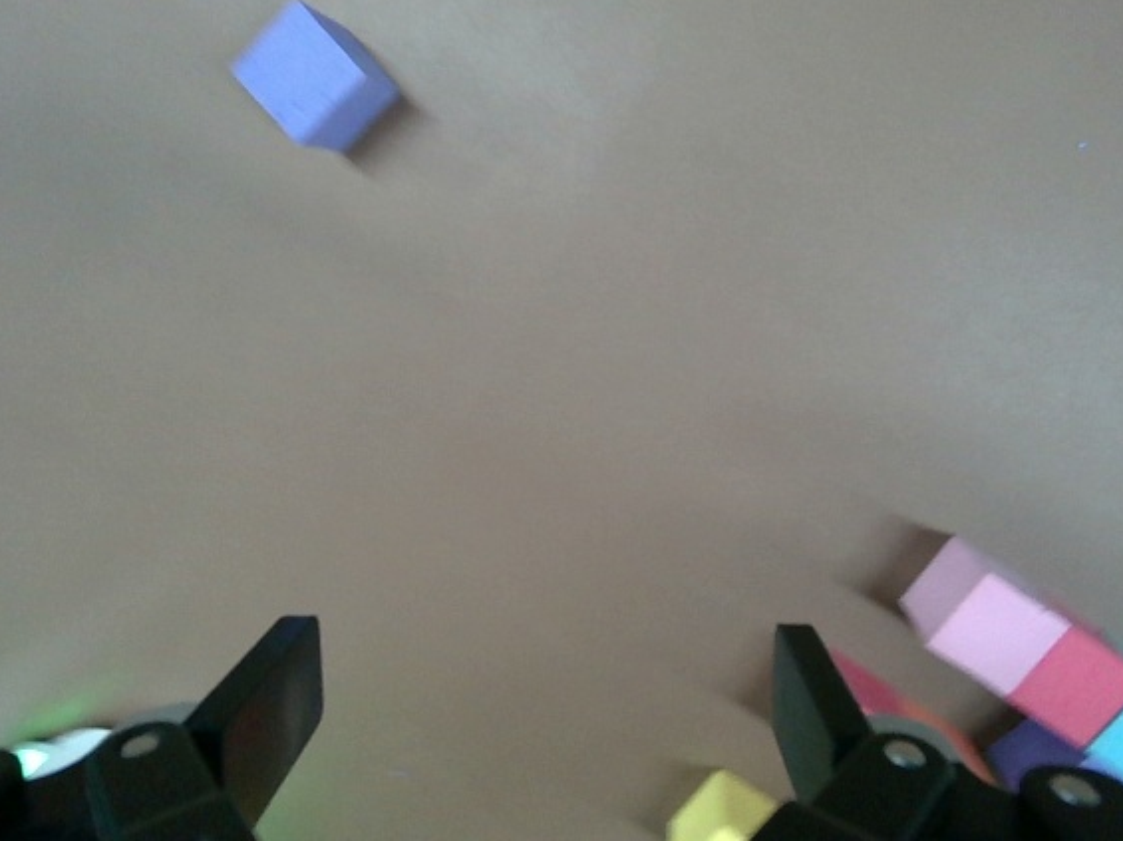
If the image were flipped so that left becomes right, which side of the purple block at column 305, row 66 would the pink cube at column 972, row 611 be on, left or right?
left

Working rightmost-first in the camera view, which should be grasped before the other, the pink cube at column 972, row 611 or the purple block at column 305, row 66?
the pink cube

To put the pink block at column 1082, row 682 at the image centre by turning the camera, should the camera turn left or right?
right

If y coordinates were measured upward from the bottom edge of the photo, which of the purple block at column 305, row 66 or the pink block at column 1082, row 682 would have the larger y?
the purple block

